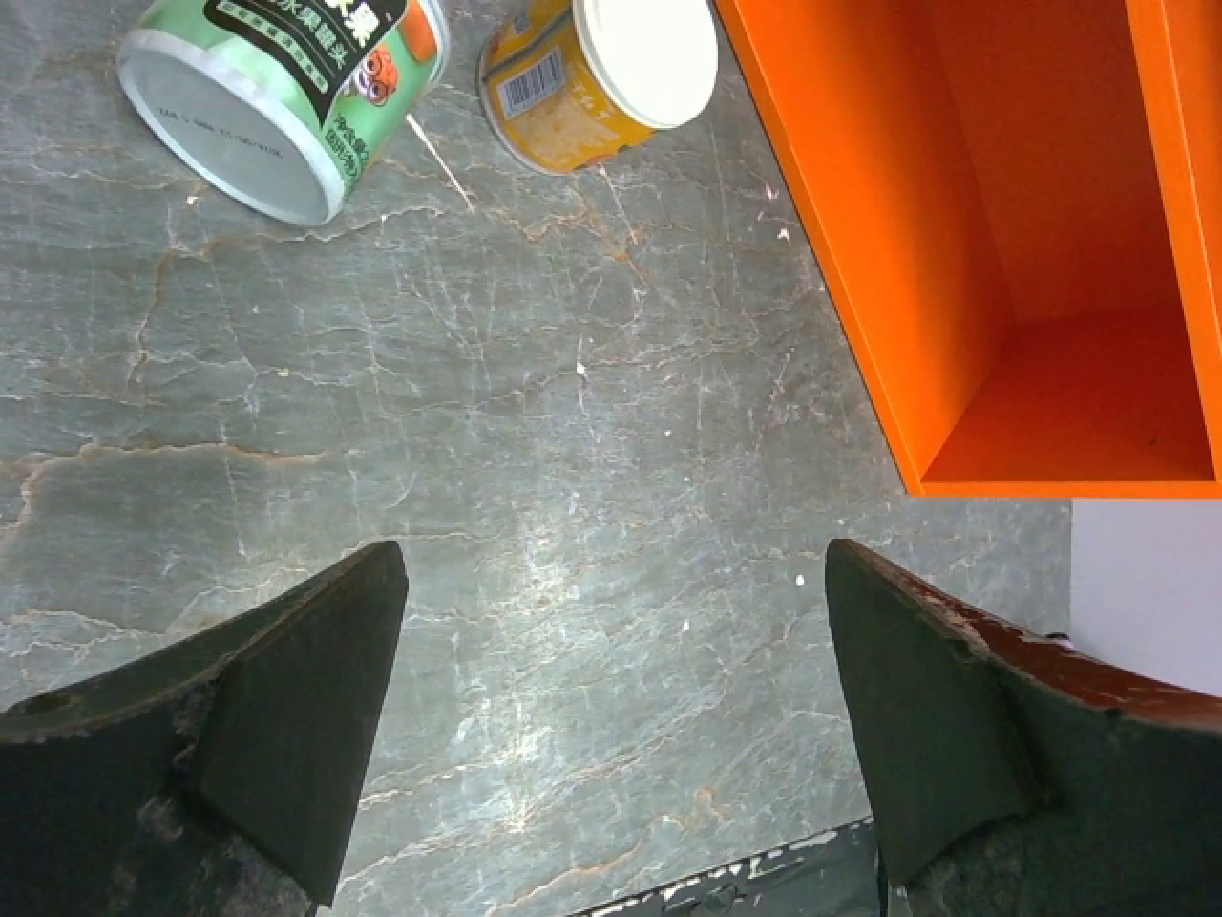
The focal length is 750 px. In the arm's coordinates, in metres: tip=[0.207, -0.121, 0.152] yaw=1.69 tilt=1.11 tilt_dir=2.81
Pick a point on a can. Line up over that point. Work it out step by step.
Can: pixel (277, 96)
Spot straight below the gripper: (338, 534)
Error right in the picture ~ -0.043 m
Error up in the picture ~ 0.114 m
Picture right, in the arm's axes = (cos(yaw), sin(yaw)) = (cos(1.69), sin(1.69)) = (-0.119, 0.993)
Picture up, in the arm's axes = (-sin(yaw), cos(yaw)) = (-0.993, -0.119)
Move = error right * picture right + error up * picture up = -0.043 * (-0.119, 0.993) + 0.114 * (-0.993, -0.119) = (-0.108, -0.056) m
Goal = tip + move = (0.207, -0.121) + (-0.108, -0.056) = (0.099, -0.177) m
Distance to move = sqrt((-0.108)**2 + (-0.056)**2) = 0.122 m
Lined up before moving (within 0.02 m)? 0.122 >= 0.02, so no
